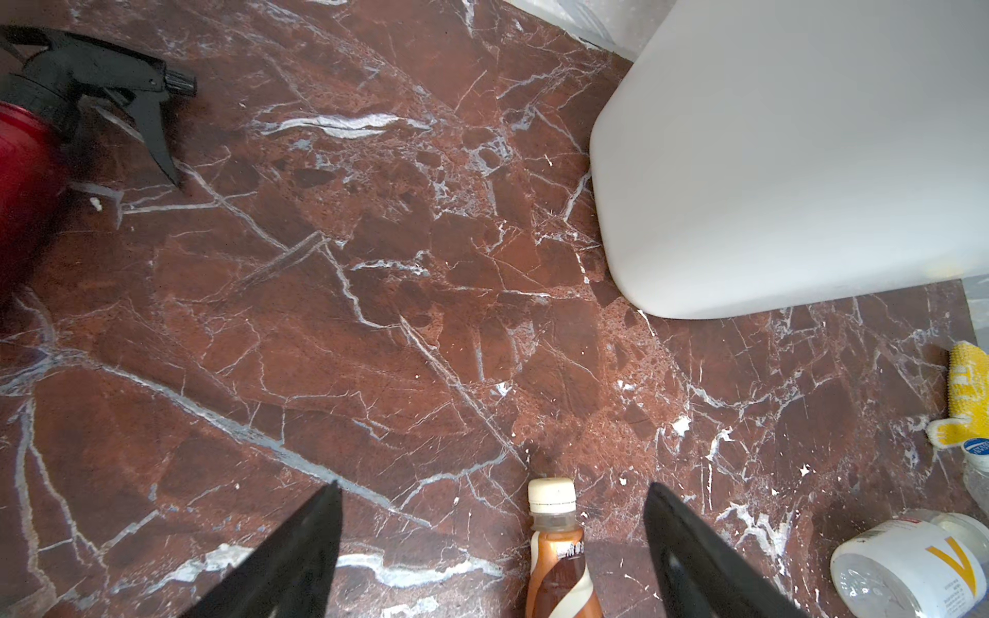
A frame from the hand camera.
If this image were spun half a turn, would the gripper appear right of the red spray bottle @ (80, 65)?
no
If a gripper meant to grasp the rightmost of the brown coffee bottle @ (561, 588) or the red spray bottle @ (80, 65) in the image slipped onto the other one, which did it end up grasping?
the red spray bottle
Which of the brown coffee bottle @ (561, 588) or the red spray bottle @ (80, 65) sits with a smaller gap to the image's lower border?
the brown coffee bottle
In pixel coordinates where y counts downward from the top row, which of the red spray bottle @ (80, 65) or the brown coffee bottle @ (561, 588) has the larger y value?
the brown coffee bottle
